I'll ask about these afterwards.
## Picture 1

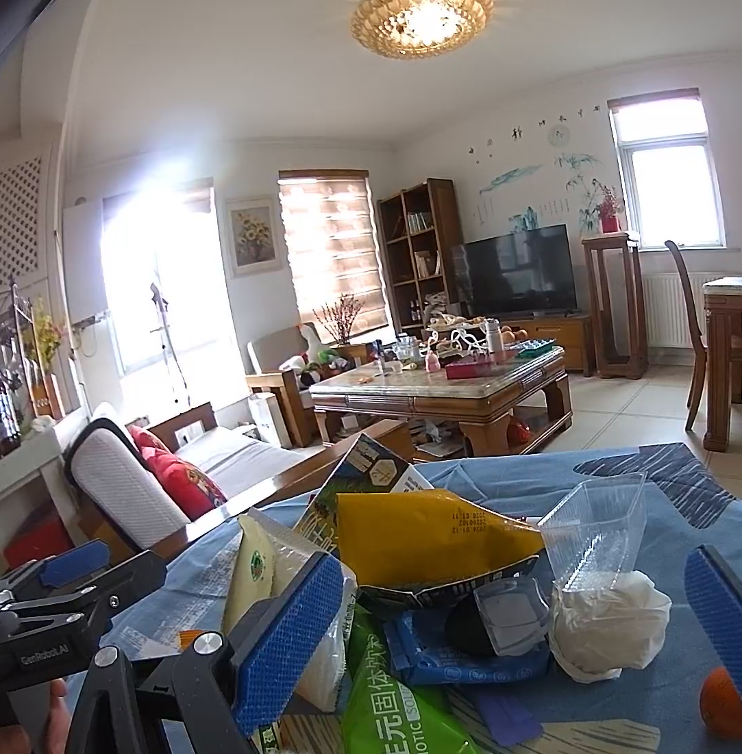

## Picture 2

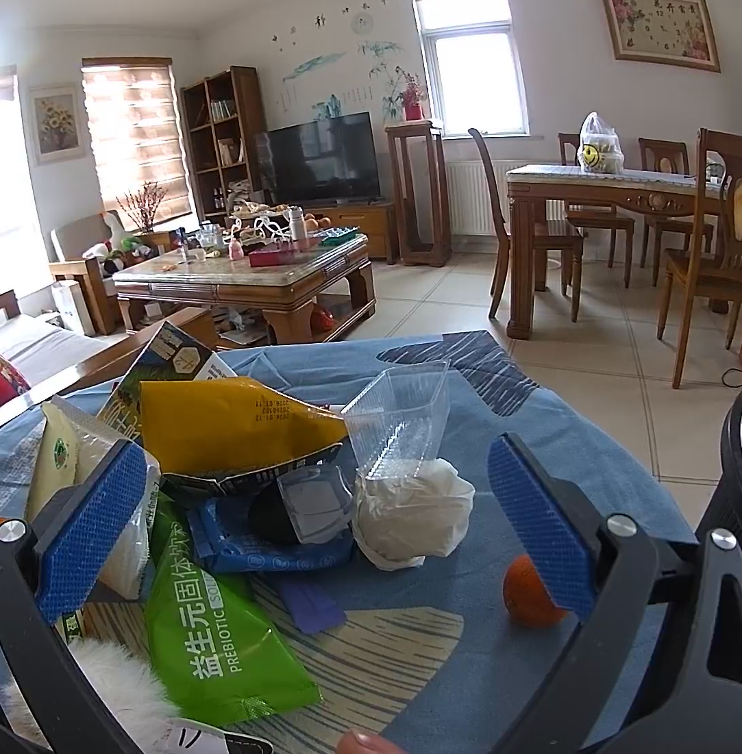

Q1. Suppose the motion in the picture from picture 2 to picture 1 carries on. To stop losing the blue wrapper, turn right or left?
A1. right

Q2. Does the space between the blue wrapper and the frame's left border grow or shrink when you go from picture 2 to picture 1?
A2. grow

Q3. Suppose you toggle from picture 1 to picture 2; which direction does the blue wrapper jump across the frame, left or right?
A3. left

